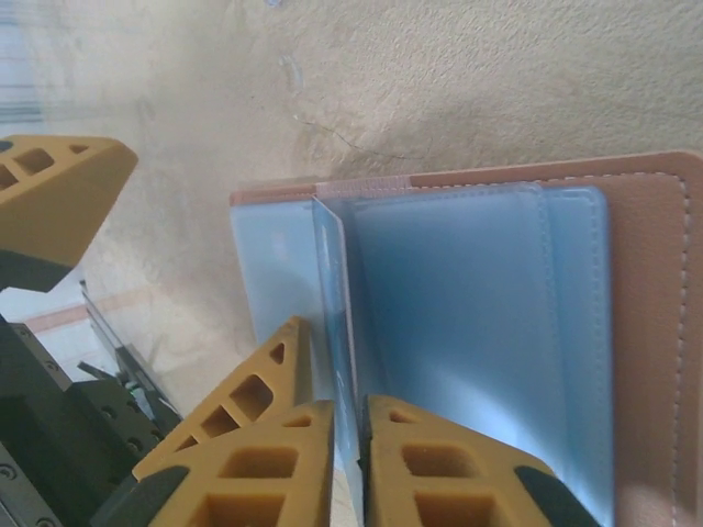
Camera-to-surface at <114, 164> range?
16.8 cm
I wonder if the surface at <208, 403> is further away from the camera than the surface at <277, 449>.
yes
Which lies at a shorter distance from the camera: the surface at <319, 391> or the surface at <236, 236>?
the surface at <319, 391>
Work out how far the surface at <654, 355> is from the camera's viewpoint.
7.8 cm
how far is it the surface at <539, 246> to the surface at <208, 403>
9.7 cm
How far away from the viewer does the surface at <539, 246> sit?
8.4 cm
